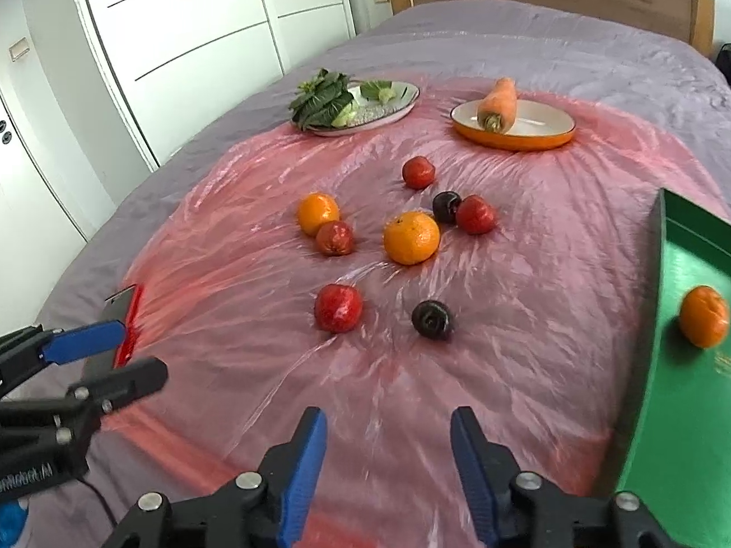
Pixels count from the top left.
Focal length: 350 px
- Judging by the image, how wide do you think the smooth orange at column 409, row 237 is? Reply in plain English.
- The smooth orange at column 409, row 237: about 4.5 cm.
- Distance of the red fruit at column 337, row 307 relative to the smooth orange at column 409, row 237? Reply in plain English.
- Around 7.8 cm.
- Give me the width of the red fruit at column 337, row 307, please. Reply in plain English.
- Maybe 3.3 cm.
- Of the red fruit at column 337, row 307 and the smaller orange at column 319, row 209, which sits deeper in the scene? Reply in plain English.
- It's the smaller orange.
